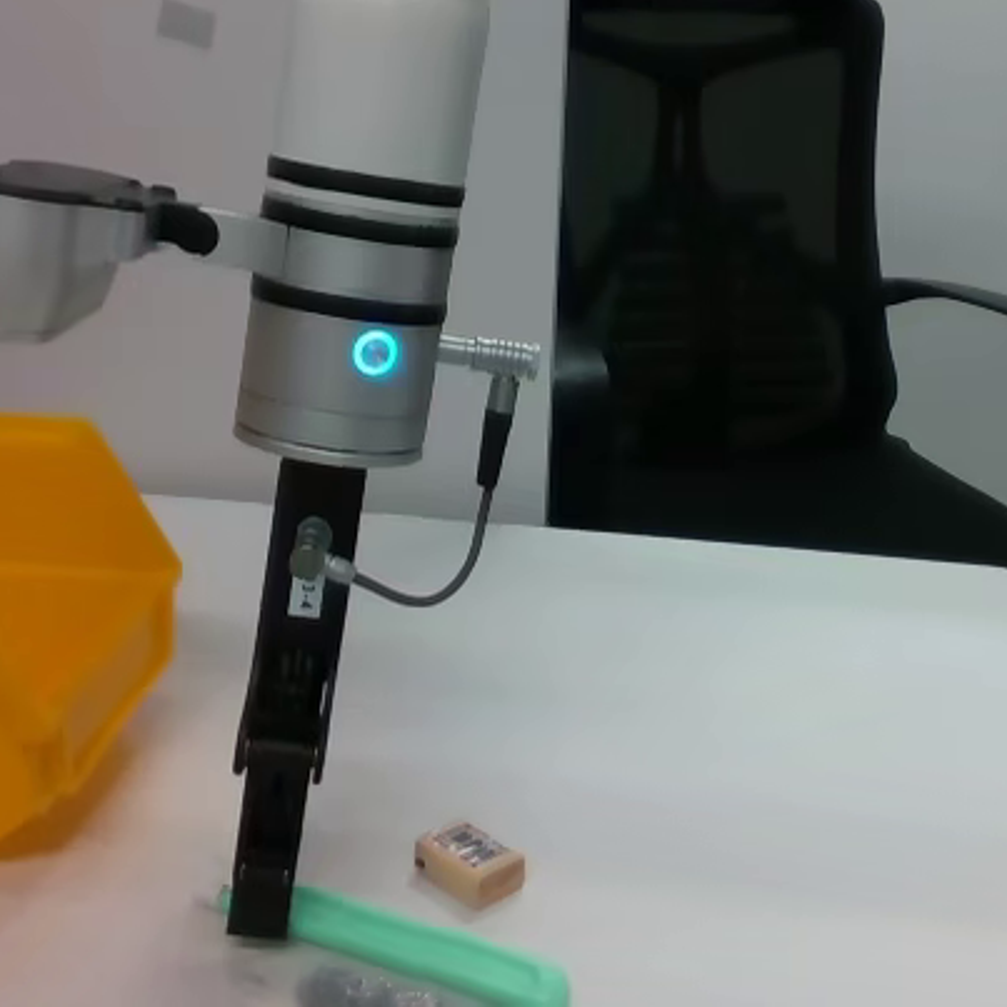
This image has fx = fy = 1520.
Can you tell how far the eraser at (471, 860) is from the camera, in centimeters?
~49.7 centimeters.

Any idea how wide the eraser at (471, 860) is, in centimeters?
~2.2 centimeters.

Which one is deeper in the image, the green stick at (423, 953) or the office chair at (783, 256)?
The office chair.

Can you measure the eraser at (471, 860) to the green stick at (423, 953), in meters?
~0.043 meters.

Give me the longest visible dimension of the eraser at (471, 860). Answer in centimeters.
~3.5 centimeters.

